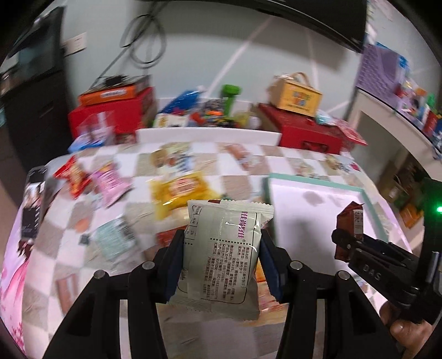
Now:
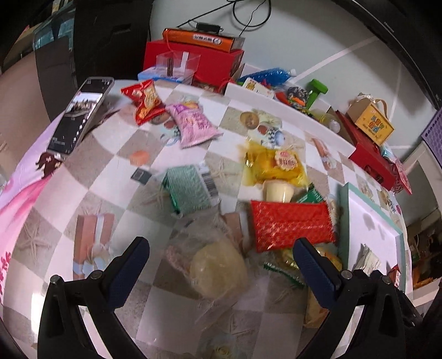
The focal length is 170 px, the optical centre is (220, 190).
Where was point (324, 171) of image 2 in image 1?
[243, 173]
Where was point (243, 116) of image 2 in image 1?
[152, 157]
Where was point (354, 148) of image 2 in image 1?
[279, 133]
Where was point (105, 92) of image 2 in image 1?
[46, 178]
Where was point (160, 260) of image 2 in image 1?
hidden
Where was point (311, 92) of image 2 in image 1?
[226, 98]
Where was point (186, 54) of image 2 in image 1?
[102, 113]
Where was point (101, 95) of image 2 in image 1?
[43, 182]
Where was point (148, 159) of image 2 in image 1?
[87, 225]
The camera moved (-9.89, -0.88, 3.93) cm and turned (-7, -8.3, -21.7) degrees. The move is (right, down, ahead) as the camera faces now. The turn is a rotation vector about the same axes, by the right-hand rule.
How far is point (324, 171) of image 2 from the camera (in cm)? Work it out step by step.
Same point in image 1: (243, 173)
Lens distortion: too large to triangulate
Depth ≈ 31.0 cm
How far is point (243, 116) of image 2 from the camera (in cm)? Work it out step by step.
Same point in image 1: (152, 157)
Lens distortion: too large to triangulate
Depth ≈ 31.4 cm
